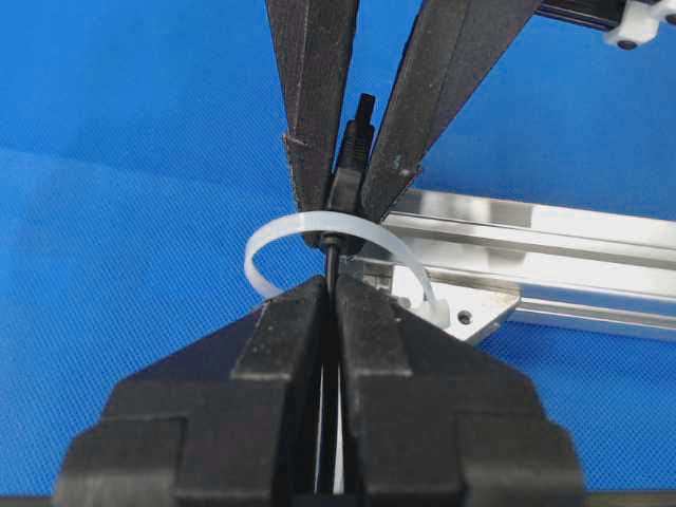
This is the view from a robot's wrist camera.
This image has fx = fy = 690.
Q1. the spot at 109,419 further than 50 millimeters from cam
Yes or no?
A1. yes

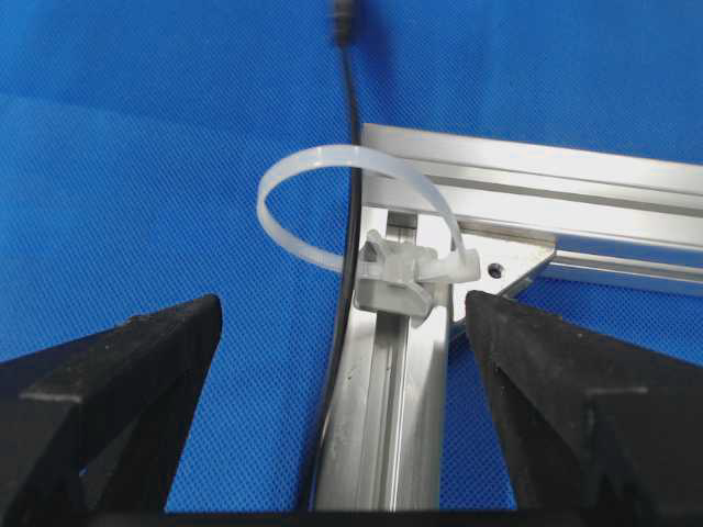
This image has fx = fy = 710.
Q2. the spot at 589,131 further than 99 millimeters from cam
Yes or no?
A2. yes

